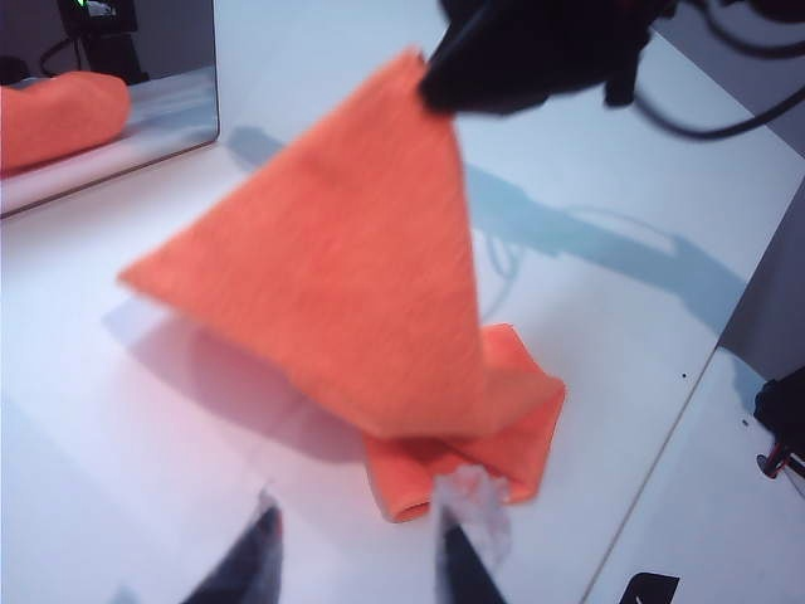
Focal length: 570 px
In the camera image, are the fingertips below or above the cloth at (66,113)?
below
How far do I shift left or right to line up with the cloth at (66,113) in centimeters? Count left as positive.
16.2
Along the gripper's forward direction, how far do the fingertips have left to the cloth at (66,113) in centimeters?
22.3
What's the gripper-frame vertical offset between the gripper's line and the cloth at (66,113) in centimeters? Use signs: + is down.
-2.5
